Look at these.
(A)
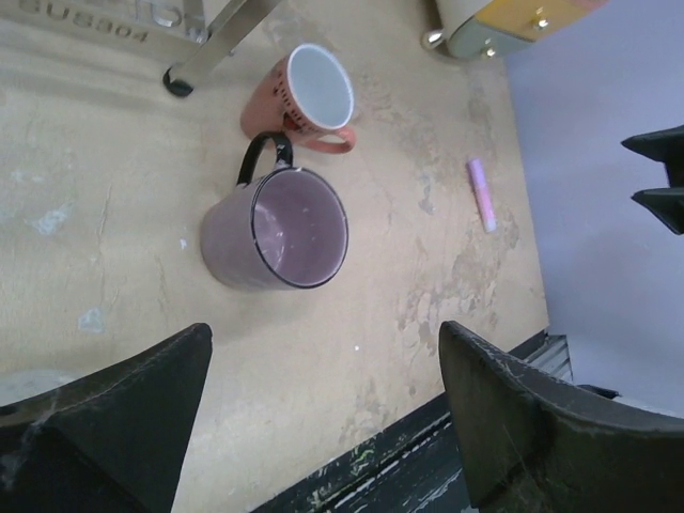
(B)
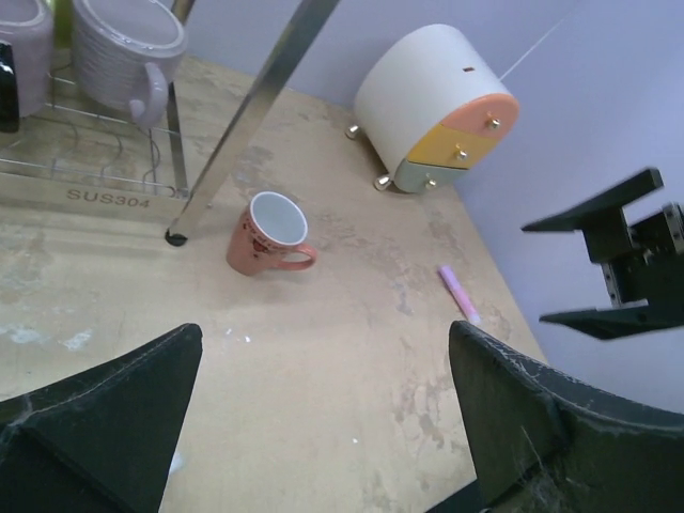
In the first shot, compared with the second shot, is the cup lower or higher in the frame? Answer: Higher
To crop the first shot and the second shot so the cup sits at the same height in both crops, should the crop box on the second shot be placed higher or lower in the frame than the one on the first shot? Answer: Lower
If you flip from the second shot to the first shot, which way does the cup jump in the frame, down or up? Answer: Up
